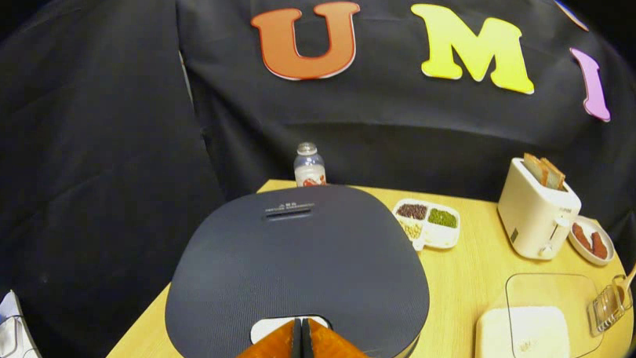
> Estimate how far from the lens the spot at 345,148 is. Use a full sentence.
Judging by eye, the spot at 345,148 is 74.0 cm from the camera.
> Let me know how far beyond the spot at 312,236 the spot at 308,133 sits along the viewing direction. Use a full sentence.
The range offset of the spot at 308,133 beyond the spot at 312,236 is 53.7 cm.
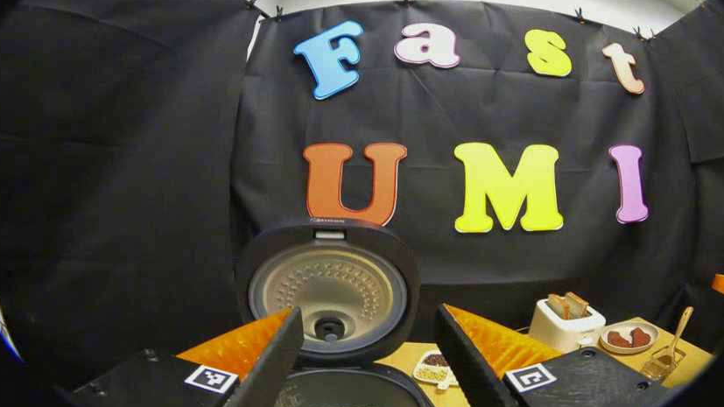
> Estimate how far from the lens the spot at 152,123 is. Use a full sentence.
Judging by eye, the spot at 152,123 is 61.3 cm from the camera.
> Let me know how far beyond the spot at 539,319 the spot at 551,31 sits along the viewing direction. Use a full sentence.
The range offset of the spot at 551,31 beyond the spot at 539,319 is 16.1 cm.
